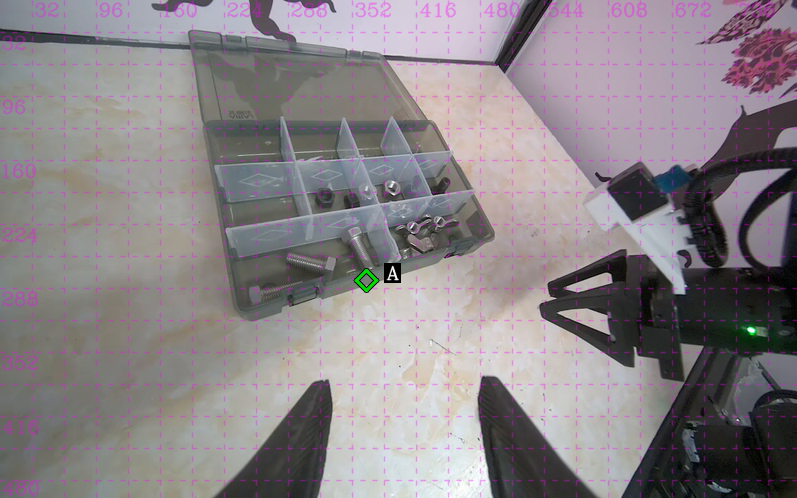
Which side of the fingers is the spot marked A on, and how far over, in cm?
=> 3.4 cm left
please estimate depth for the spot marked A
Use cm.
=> 28.8 cm
